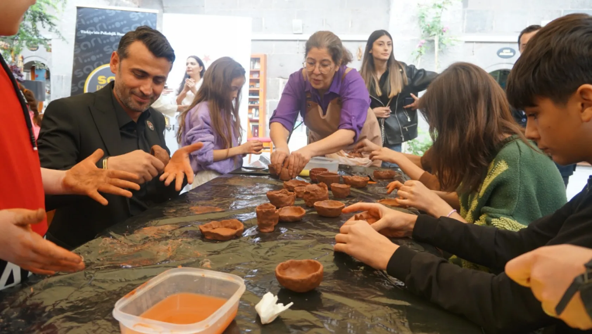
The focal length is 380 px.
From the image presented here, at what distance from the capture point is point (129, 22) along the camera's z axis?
5.56 meters

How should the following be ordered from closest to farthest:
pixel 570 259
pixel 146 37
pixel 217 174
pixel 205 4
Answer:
pixel 570 259 < pixel 146 37 < pixel 217 174 < pixel 205 4

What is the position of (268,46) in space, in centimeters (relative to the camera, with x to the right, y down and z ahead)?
(-52, -231, 727)

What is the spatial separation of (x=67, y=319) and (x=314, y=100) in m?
2.99

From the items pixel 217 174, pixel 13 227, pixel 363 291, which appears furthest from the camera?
pixel 217 174

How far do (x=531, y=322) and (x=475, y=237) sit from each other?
54 cm

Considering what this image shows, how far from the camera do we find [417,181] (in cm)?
207

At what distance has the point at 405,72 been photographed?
15.7 ft

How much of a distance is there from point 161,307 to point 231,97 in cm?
300

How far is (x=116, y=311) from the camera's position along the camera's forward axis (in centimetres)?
92

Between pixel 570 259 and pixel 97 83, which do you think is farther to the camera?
pixel 97 83

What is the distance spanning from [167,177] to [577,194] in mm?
1938

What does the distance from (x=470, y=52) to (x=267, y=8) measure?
378 cm

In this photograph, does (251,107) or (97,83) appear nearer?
(97,83)

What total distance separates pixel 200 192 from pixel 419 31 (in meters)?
5.61

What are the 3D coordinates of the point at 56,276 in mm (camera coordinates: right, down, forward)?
(-765, 352, 1209)

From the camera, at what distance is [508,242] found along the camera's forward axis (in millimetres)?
1479

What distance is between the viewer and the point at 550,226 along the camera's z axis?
1.37 metres

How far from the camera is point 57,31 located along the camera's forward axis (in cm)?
686

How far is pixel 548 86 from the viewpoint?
112cm

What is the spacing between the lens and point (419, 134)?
700 cm

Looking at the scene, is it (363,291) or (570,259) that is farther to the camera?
(363,291)

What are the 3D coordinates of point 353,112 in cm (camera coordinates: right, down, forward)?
(52, -49, 339)
